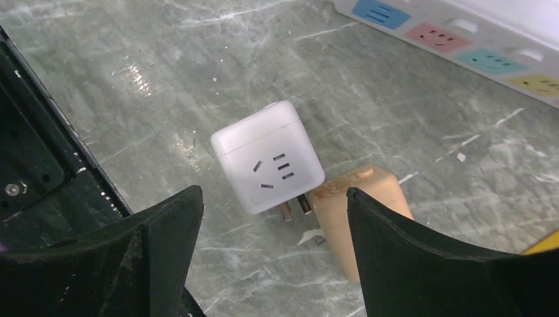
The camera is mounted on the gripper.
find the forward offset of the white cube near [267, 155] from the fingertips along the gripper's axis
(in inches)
roughly 1.2 in
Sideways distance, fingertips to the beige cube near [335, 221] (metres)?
0.037 m to the right
